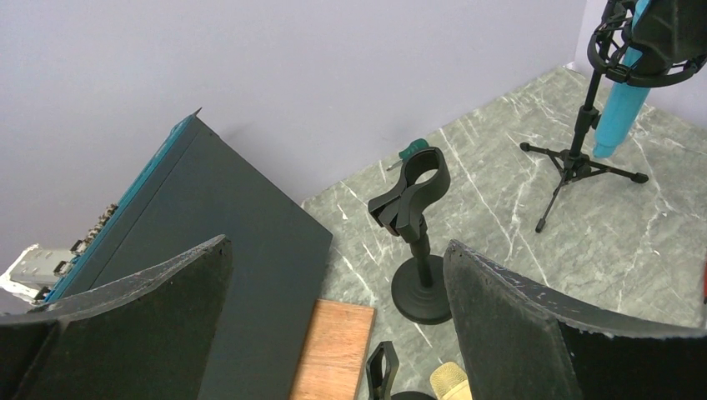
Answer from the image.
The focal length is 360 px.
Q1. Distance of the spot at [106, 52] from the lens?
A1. 0.453 m

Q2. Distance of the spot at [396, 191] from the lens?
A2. 0.371 m

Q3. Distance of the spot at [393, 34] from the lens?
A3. 0.597 m

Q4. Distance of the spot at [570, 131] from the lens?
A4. 0.676 m

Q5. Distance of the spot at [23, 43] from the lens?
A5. 0.415 m

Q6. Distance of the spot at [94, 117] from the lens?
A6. 0.489 m

